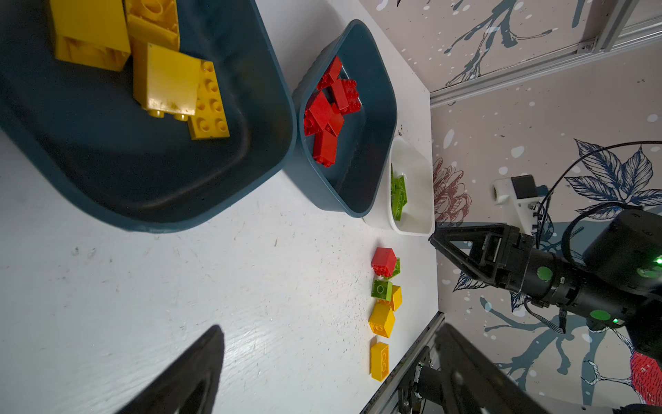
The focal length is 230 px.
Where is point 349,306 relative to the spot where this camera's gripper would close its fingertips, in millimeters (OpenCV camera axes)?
(34, 110, 291)

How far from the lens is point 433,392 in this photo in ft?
1.76

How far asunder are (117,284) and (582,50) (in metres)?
1.02

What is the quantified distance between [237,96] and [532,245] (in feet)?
1.19

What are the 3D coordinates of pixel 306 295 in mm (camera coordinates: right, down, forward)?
(-32, 115, 307)

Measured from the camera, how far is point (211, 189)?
0.20m

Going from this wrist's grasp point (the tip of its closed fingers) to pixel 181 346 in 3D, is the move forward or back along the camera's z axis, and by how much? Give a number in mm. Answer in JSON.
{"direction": "forward", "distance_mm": 100}

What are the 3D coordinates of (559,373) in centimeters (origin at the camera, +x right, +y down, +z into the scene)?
(62.7, 43.8, 63.4)

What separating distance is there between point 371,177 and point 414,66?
52.5 centimetres

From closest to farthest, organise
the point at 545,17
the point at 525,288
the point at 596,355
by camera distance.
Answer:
the point at 525,288
the point at 545,17
the point at 596,355

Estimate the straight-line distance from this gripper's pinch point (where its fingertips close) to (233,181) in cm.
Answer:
14.4

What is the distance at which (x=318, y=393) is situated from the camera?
1.041ft

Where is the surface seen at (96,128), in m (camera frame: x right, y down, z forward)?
(-0.158, -0.046, 0.158)

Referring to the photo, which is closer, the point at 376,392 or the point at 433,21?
the point at 376,392

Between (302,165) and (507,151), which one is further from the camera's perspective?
(507,151)

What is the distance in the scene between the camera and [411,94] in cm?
66.3

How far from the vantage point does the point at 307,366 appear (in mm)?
303

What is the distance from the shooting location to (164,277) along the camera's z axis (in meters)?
0.19

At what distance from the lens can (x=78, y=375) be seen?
0.15 metres

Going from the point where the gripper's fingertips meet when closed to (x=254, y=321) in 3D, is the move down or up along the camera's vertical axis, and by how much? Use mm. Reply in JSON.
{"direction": "down", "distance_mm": 68}

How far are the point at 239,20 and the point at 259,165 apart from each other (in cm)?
11.3

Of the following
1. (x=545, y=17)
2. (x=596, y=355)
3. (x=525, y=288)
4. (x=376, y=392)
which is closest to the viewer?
(x=525, y=288)

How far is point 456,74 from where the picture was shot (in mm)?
740

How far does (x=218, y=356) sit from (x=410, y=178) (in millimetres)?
559

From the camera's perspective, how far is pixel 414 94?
2.261 feet

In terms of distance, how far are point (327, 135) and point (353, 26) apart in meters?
0.13

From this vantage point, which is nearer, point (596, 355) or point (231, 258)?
point (231, 258)
